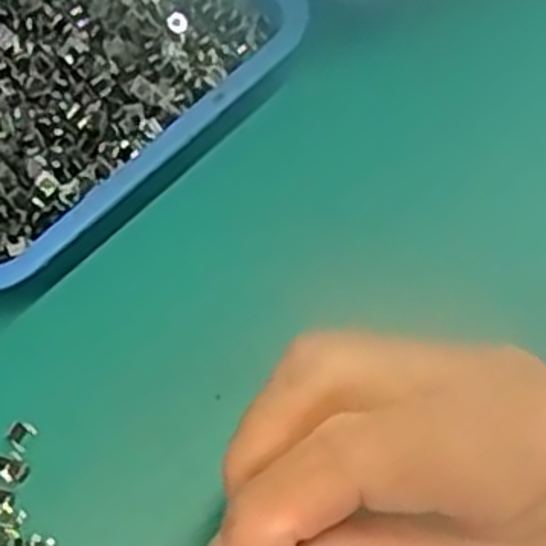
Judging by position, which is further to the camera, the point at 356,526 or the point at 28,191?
the point at 28,191

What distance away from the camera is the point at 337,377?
0.212 m

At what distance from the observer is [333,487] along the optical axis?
20.1cm

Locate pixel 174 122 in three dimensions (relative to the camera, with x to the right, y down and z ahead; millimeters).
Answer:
(-32, -48, 334)

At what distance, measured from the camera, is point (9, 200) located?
1.040 feet

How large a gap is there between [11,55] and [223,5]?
0.072 metres

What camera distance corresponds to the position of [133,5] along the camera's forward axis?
0.341 m

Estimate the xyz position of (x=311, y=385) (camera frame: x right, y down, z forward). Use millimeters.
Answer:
(8, 23, 212)

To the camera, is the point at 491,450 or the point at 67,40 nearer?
the point at 491,450

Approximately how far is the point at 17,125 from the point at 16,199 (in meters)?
0.023

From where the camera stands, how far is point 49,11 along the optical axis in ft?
1.101

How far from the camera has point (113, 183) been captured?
0.326 metres

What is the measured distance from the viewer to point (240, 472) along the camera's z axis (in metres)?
0.217

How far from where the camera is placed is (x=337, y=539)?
212 millimetres

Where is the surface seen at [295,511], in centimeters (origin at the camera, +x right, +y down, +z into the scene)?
(0.5, 4.8, 20.1)

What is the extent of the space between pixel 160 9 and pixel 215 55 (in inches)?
0.91

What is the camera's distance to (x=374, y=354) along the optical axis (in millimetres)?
214

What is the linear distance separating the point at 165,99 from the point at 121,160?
0.96 inches

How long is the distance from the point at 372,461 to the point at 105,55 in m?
0.184

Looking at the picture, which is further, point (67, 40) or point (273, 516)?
point (67, 40)

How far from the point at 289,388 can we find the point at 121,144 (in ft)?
0.468
